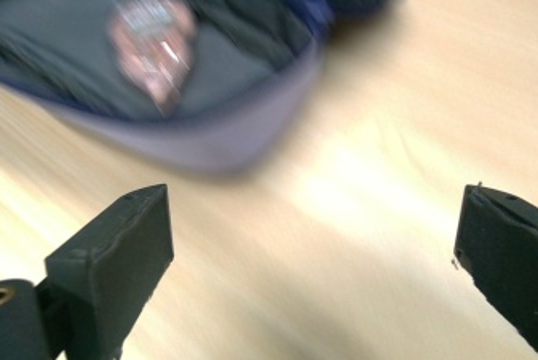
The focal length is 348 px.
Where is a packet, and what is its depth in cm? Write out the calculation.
Position in the image: (152, 40)
Edges: (115, 48), (191, 56)
Size in the image = √((191 - 115)² + (56 - 48)²) = 76 px
Physical size ≈ 4.5 cm
Depth = focal length × physical size / size in the image = 348 × 4.5 / 76 = 20.6 cm
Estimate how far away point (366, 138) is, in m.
0.188
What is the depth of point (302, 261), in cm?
15.6
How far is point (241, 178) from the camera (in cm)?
17.6
